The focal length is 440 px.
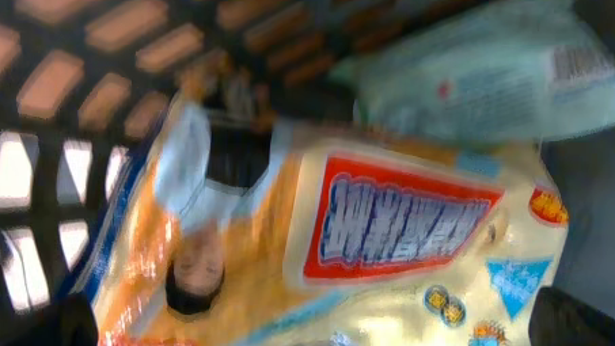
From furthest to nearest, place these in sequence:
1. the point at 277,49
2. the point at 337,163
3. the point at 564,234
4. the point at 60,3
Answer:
the point at 564,234 → the point at 277,49 → the point at 337,163 → the point at 60,3

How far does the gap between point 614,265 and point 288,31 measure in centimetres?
18.4

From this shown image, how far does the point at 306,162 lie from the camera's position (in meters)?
0.137

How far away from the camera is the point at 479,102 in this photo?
0.188 metres

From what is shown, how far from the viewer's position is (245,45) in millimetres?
166

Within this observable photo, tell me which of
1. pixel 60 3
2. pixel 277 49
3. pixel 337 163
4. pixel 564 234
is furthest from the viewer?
pixel 564 234

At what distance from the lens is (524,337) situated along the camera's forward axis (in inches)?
8.07

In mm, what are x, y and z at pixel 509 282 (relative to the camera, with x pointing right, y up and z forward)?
(95, -51, 205)

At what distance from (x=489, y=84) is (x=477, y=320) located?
0.364ft

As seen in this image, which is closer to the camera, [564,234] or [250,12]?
[250,12]

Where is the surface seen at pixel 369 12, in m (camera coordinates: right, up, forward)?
(0.026, 0.067, 0.181)

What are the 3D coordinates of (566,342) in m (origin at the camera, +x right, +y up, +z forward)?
(0.048, -0.031, 0.080)

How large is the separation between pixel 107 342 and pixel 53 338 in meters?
0.055

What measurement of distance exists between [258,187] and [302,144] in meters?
0.019

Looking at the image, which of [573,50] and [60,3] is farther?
[573,50]

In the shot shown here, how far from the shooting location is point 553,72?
7.07 inches

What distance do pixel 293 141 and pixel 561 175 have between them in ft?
0.482

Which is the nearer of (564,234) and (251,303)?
(251,303)

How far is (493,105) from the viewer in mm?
186

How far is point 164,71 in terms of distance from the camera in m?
0.159

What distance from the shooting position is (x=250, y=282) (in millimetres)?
142

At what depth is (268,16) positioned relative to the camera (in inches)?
6.12

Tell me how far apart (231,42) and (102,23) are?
4.7 cm
